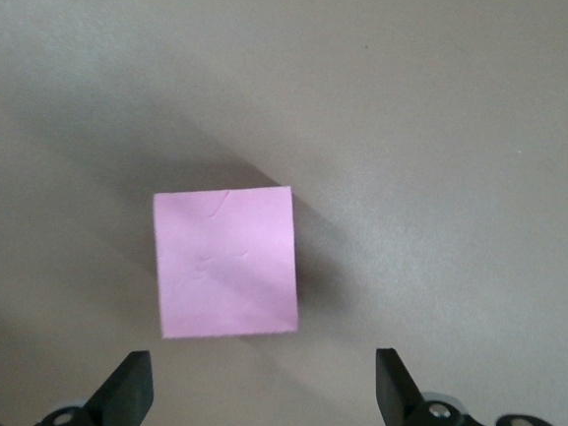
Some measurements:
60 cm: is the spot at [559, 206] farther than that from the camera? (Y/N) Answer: N.
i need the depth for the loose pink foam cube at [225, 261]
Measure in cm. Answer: 17.0 cm.
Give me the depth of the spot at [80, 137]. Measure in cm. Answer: 22.1 cm.
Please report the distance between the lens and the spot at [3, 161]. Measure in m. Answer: 0.221 m.
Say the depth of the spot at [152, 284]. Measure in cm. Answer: 22.5 cm.
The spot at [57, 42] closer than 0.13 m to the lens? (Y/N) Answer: N.
